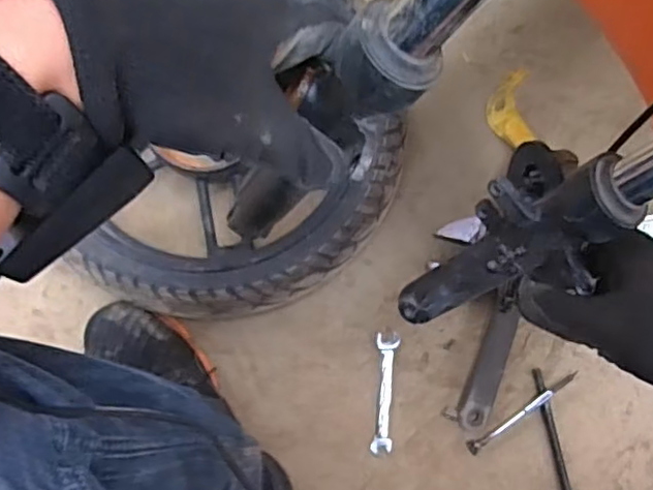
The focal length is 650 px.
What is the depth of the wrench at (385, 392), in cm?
69.7
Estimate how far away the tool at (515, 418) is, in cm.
70.2
